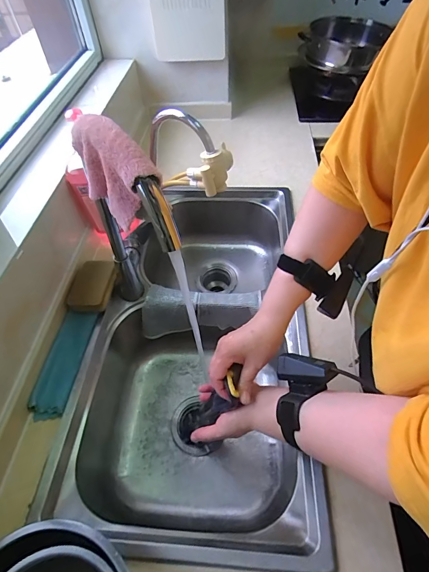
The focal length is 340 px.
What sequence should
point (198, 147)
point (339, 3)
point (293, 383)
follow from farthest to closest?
point (339, 3) > point (198, 147) > point (293, 383)

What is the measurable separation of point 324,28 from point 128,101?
0.694m

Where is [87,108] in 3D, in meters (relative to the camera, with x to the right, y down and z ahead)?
(-0.318, -0.445, 0.815)

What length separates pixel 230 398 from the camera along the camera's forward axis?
47.9 centimetres

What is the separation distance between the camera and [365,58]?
3.284ft

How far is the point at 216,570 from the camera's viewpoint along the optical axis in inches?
17.67

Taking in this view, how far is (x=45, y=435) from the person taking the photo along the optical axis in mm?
547

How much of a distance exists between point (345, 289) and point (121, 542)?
0.430 meters

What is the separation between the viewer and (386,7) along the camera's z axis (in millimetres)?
1093

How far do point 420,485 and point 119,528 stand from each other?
0.400 metres

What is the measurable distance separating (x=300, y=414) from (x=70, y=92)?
2.842 ft

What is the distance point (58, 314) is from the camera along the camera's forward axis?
2.049ft

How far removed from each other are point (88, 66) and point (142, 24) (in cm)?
26.1

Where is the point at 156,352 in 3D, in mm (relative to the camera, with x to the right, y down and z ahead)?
(-131, 147, 779)

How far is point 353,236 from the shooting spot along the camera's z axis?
0.447 metres

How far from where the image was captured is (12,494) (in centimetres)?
49.6

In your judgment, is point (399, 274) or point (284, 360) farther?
point (284, 360)

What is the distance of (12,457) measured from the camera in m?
0.523

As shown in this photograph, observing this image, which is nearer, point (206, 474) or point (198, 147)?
point (206, 474)

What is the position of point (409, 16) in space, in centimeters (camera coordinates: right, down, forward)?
(16.3, -22.6, 26.5)

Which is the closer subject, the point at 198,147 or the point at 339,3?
the point at 198,147

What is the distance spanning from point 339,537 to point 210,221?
2.341 ft

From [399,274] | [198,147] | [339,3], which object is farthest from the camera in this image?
[339,3]
